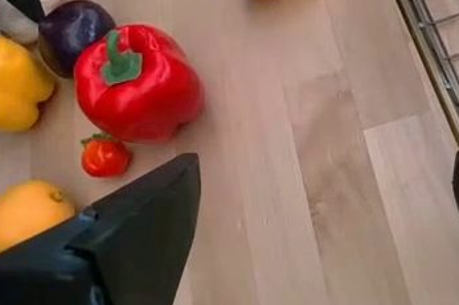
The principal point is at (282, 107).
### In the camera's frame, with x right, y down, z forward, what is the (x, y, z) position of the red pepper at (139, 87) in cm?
(-9.1, -1.2, 27.3)

